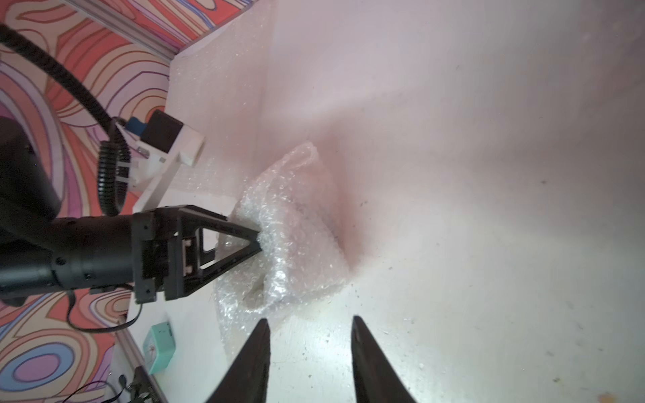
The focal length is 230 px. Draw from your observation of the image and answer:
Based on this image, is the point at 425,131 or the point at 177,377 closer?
the point at 425,131

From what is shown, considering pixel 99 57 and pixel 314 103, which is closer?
pixel 314 103

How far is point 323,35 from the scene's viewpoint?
305 mm

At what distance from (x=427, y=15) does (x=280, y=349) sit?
374mm

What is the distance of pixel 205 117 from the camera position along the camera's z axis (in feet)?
1.566

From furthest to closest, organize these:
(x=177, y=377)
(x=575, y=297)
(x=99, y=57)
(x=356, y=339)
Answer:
(x=99, y=57) → (x=177, y=377) → (x=575, y=297) → (x=356, y=339)

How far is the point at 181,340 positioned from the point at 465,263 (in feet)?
1.521

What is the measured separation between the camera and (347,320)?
0.745 feet

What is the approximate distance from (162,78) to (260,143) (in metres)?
0.536

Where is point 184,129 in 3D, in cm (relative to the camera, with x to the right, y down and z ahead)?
(-12.5, -6.5, 21.8)

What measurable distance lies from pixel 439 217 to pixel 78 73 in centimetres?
80.1

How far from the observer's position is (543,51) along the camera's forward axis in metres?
0.168

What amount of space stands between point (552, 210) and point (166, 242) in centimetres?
29.1

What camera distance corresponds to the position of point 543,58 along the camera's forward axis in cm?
16.8

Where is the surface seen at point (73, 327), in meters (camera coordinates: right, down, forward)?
(-0.612, 0.300, 0.573)

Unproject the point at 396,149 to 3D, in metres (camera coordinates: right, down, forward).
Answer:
(0.081, -0.048, 0.222)

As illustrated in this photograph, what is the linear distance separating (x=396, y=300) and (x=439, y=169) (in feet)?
0.375

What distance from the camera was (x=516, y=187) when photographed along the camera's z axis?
0.166 metres

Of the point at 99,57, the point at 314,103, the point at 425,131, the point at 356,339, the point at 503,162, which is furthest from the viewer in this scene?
the point at 99,57

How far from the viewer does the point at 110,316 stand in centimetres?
62.4

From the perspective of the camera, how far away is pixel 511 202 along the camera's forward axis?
0.544 ft

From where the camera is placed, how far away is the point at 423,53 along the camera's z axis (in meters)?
0.221
